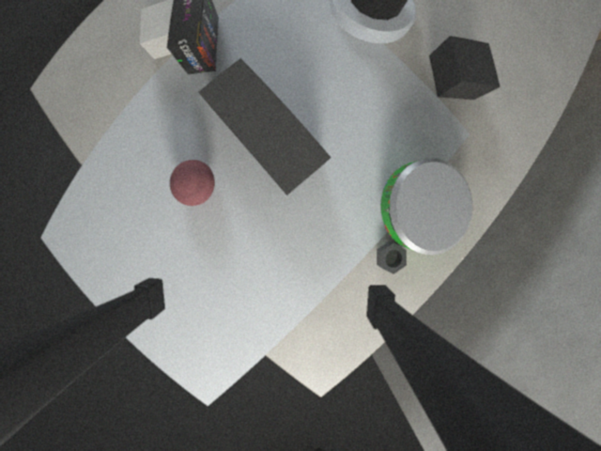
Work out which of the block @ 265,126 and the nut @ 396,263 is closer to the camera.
The block, it seems.
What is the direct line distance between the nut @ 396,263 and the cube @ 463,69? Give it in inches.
Around 7.6in, point to point.
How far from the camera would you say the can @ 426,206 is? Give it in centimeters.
23.5cm.
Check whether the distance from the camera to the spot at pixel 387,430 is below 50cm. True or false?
false
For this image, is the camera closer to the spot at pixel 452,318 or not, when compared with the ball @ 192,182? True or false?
false
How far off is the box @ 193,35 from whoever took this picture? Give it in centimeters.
Roughly 18.8cm.
